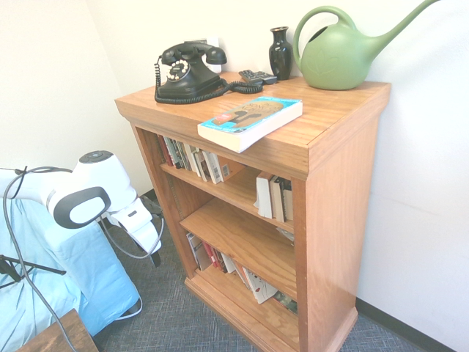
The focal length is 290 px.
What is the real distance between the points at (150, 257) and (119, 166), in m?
0.262
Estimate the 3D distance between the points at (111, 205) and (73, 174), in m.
0.103
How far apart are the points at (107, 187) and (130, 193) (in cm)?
6.1
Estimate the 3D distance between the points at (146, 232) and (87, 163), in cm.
20.1
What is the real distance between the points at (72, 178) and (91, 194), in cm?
5.4
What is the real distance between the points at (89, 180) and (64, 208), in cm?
7.2
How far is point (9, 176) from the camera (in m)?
0.583
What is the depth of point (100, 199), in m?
0.606
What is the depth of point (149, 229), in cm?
67.6
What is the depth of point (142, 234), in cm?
66.6
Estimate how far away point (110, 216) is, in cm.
67.6
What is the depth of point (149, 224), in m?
0.680
